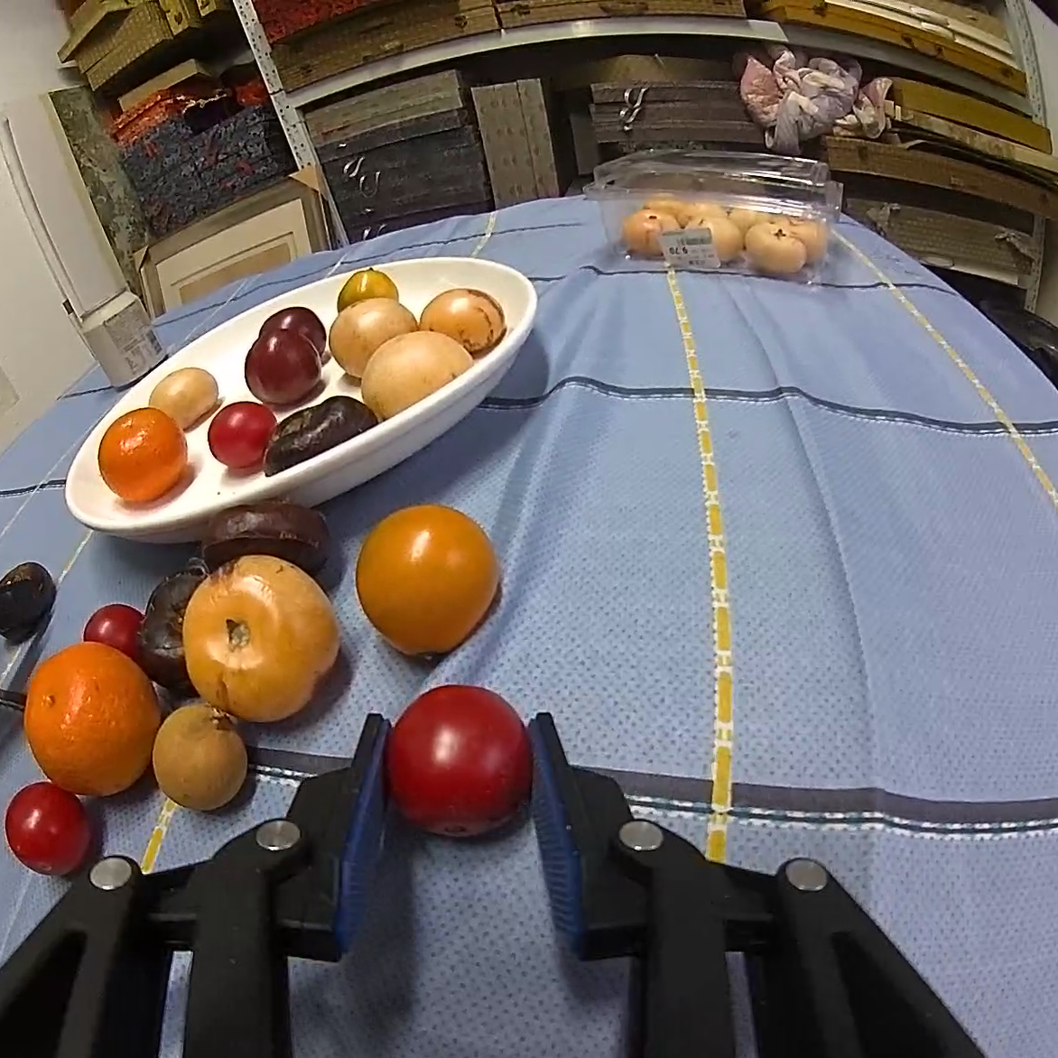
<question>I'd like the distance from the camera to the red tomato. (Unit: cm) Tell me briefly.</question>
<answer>Estimated at 10.4 cm.</answer>
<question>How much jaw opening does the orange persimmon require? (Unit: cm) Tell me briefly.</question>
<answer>Best guess: 3.7 cm.</answer>
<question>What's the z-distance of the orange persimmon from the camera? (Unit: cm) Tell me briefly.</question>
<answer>It's about 13.5 cm away.</answer>
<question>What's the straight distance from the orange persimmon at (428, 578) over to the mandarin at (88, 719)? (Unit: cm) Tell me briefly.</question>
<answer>10.4 cm</answer>
